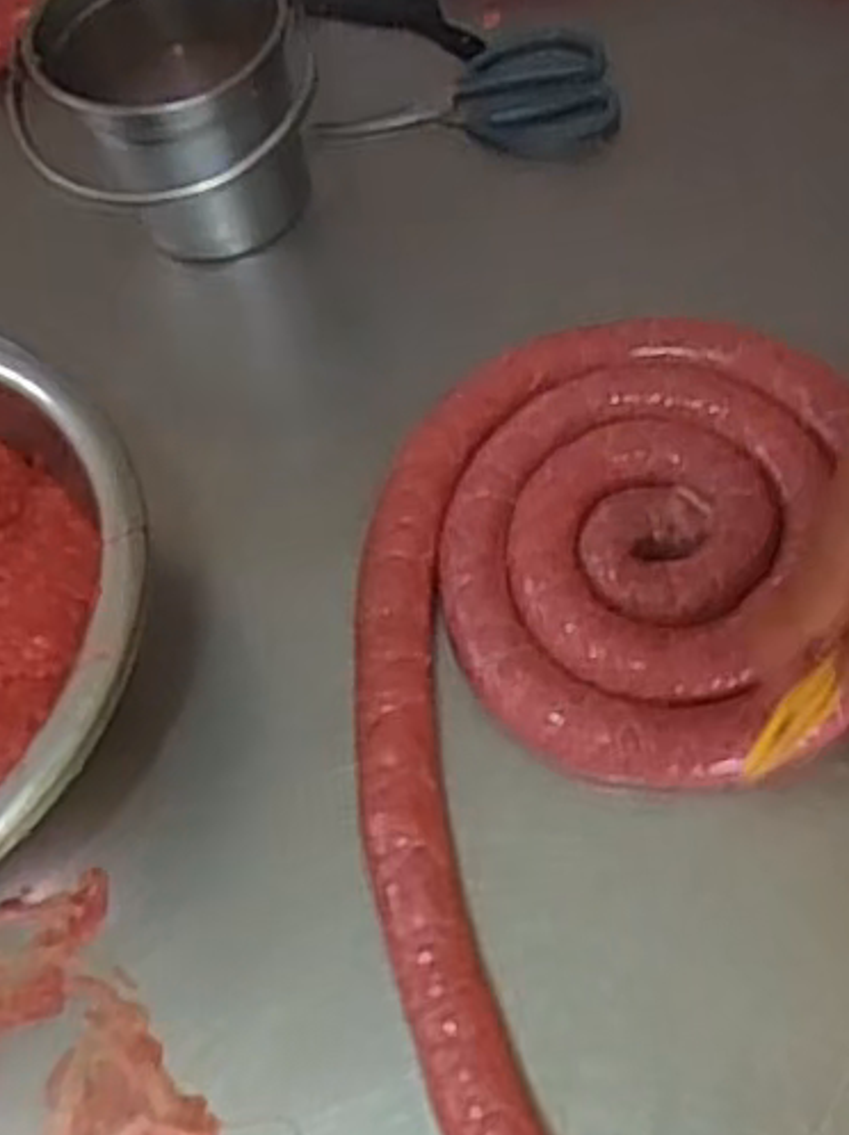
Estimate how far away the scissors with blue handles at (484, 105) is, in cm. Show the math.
Edge pixels: (317, 123), (621, 123)
True span ≈ 19.5 cm
Span in pixels = 621 - 317 = 304 px
Focal length ≈ 1280 px
Depth = focal length * true span / span in pixels = 1280 * 19.5 / 304 = 82.1 cm
